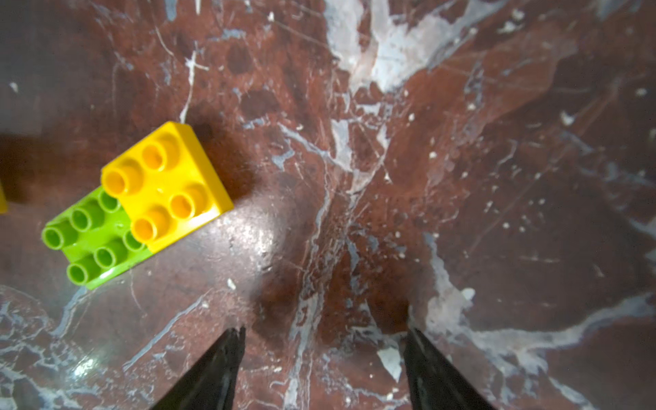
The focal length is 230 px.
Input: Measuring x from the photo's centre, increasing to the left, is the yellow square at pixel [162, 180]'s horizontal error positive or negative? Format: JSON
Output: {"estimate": "positive"}
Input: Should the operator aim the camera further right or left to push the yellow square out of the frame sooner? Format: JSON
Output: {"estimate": "right"}
